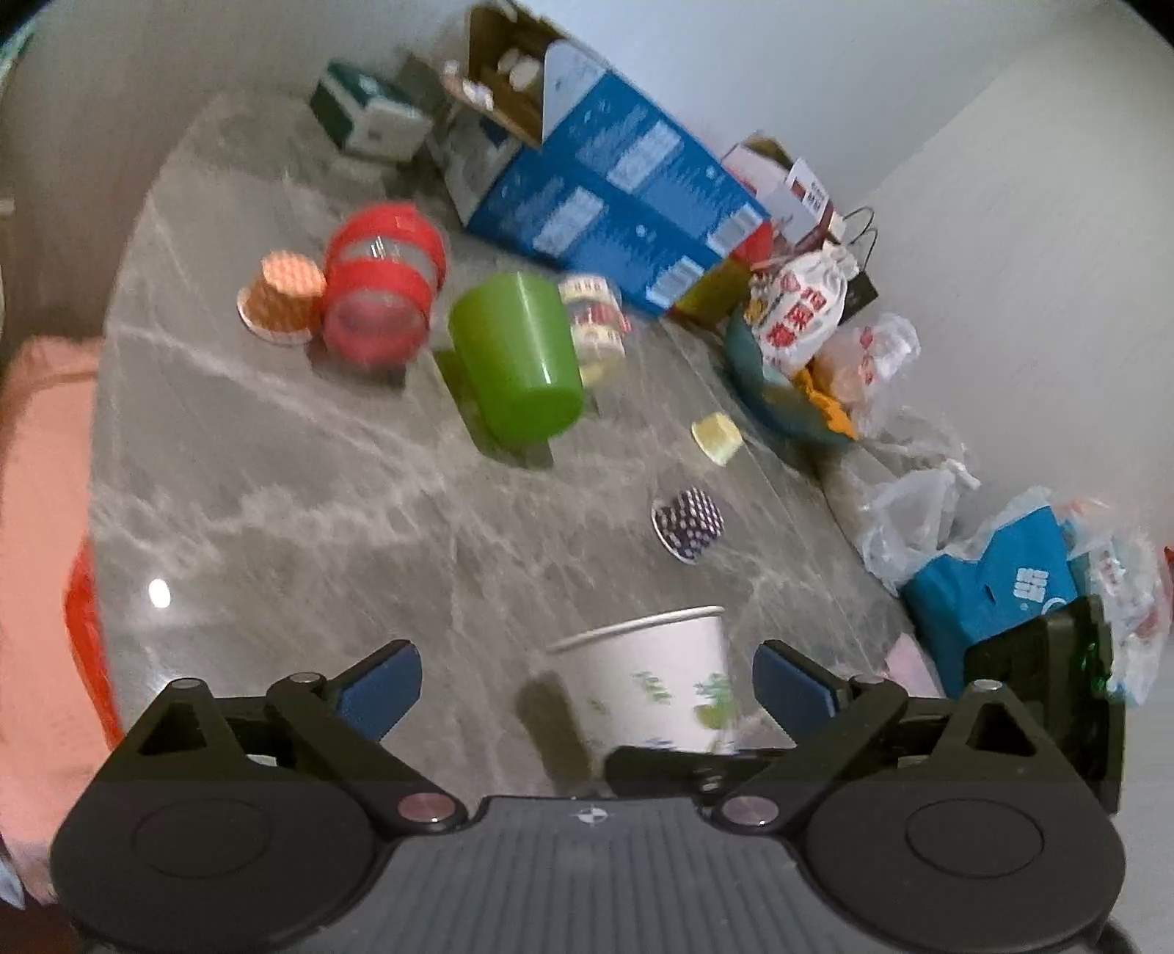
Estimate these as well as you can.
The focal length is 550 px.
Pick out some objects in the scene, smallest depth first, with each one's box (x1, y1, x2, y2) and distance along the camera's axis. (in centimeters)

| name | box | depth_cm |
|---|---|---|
| white paper cup | [548, 607, 736, 773] | 17.2 |
| red jar | [323, 203, 447, 368] | 22.5 |
| green plastic cup | [449, 273, 585, 445] | 27.2 |
| black polka dot cupcake liner | [652, 487, 724, 565] | 34.3 |
| green and white box | [310, 60, 433, 163] | 36.7 |
| blue cardboard box | [434, 7, 768, 315] | 42.0 |
| small yellow cup | [691, 412, 744, 467] | 47.5 |
| white plastic bag | [745, 243, 859, 379] | 57.3 |
| blue bag | [901, 506, 1078, 697] | 59.3 |
| white plastic bag | [812, 313, 921, 436] | 61.1 |
| white plastic bag | [820, 408, 979, 595] | 63.8 |

